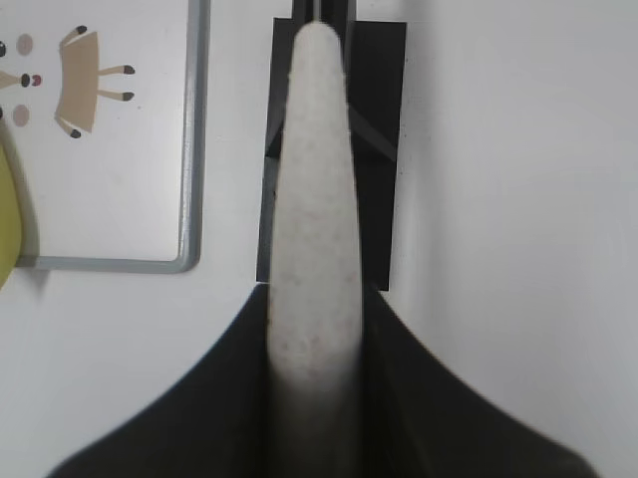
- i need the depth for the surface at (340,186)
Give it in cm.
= 10.0
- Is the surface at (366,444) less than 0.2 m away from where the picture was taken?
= yes
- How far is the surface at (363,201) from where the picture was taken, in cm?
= 28.3
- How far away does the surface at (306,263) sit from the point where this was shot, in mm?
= 91
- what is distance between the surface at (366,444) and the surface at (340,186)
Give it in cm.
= 5.0
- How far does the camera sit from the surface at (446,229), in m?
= 0.285
